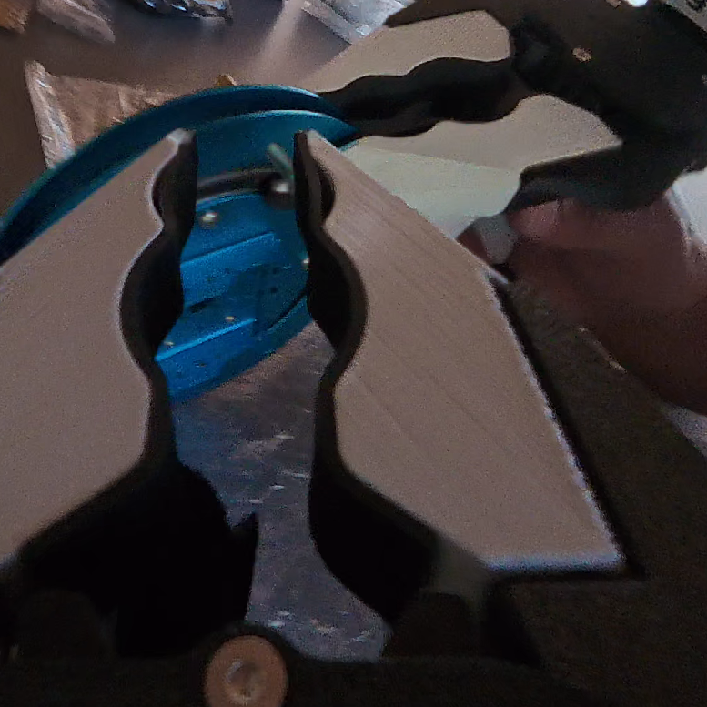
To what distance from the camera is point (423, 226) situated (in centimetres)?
10.7

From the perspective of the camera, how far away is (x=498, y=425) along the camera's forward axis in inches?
3.20

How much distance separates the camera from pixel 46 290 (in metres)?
0.089

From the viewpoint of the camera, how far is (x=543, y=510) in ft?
0.245

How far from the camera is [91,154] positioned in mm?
152

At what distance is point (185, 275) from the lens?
0.177 meters

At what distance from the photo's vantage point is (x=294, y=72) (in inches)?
18.18

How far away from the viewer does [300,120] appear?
0.166 meters

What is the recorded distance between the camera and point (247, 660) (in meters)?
0.058
